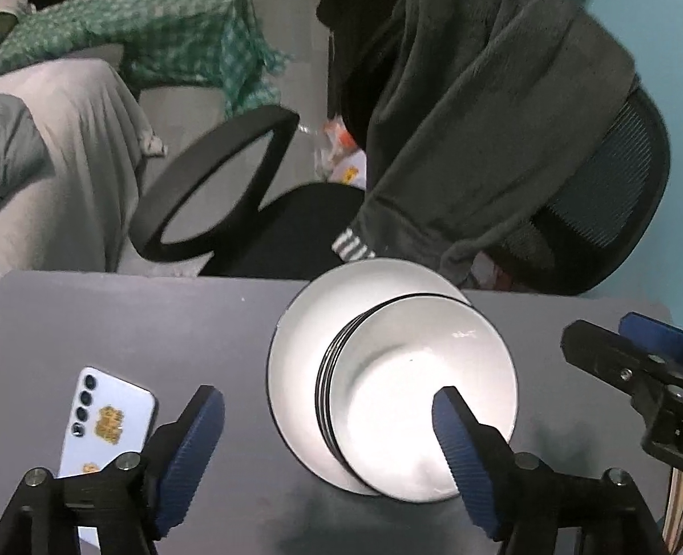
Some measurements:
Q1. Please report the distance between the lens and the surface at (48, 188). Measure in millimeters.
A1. Roughly 536 mm

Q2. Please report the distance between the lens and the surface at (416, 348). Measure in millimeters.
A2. Roughly 210 mm

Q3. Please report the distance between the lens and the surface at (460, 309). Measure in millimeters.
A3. Roughly 184 mm

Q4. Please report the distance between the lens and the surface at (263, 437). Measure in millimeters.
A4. Roughly 246 mm

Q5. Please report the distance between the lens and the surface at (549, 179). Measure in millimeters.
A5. Roughly 377 mm

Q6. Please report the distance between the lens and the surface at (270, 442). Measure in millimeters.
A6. Roughly 245 mm

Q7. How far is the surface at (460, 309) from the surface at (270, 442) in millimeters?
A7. Roughly 173 mm

